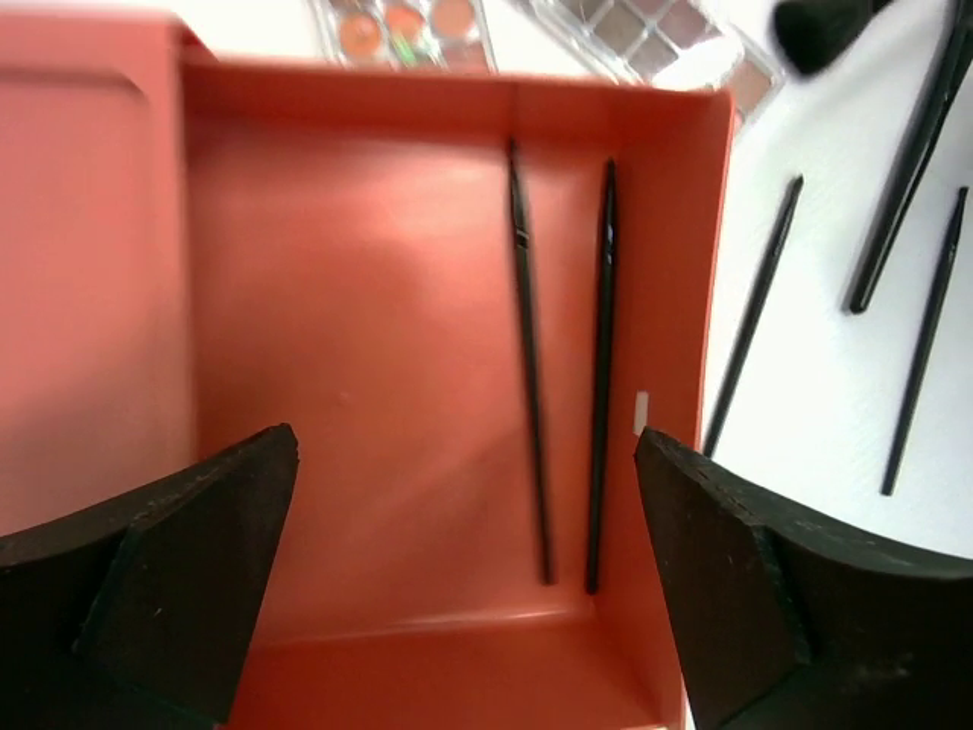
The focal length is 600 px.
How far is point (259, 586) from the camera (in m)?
0.126
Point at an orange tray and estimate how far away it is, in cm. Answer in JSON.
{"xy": [248, 247], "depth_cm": 18.9}
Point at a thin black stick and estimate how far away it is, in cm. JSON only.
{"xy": [944, 269], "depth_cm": 30.5}
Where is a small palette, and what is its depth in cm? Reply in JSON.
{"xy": [370, 34], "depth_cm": 25.5}
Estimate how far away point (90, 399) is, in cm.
13.0
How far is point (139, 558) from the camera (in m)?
0.085
